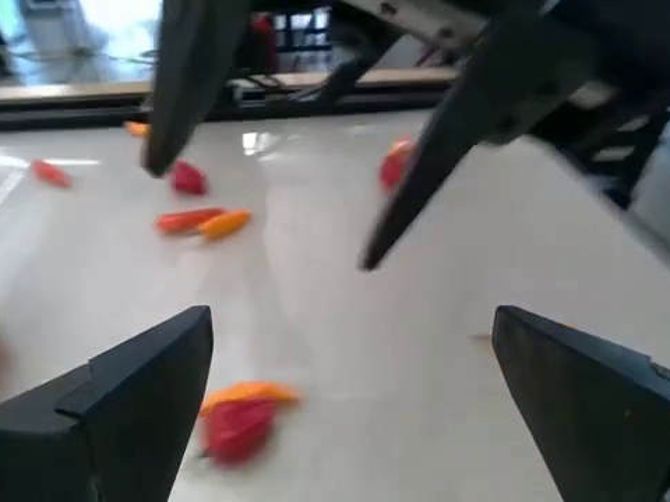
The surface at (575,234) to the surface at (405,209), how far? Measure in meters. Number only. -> 0.295
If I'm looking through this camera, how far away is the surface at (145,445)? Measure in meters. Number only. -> 0.073
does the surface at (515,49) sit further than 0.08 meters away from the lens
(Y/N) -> Y
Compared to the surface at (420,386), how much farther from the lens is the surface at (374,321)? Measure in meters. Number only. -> 0.039
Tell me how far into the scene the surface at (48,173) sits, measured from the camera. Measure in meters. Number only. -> 0.428
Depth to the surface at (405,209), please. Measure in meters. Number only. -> 0.125
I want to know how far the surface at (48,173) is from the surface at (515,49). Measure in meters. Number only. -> 0.451
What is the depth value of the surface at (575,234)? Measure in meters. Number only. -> 0.365
